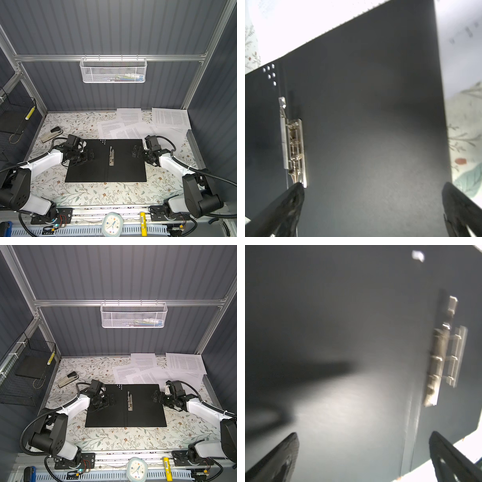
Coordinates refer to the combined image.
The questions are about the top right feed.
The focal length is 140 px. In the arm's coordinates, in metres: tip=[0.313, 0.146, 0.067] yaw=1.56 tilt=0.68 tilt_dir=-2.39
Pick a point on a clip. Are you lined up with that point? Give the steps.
Clip: pixel (294, 141)
Going straight down, the gripper lands at: (399, 163)
Offset right in the picture ≈ -0.169 m
Offset up in the picture ≈ 0.007 m
Picture right, in the arm's axes = (cos(yaw), sin(yaw)) = (cos(1.56), sin(1.56)) = (0.011, 1.000)
Picture up, in the arm's axes = (-sin(yaw), cos(yaw)) = (-1.000, 0.011)
Move = offset right * picture right + offset up * picture up = -0.169 * (0.011, 1.000) + 0.007 * (-1.000, 0.011) = (-0.009, -0.169) m
Goal = tip + move = (0.313, 0.146) + (-0.009, -0.169) = (0.304, -0.023) m
Distance to move = sqrt((-0.009)^2 + (-0.169)^2) = 0.169 m
Lined up (within 0.02 m)? 0.169 >= 0.02, so no
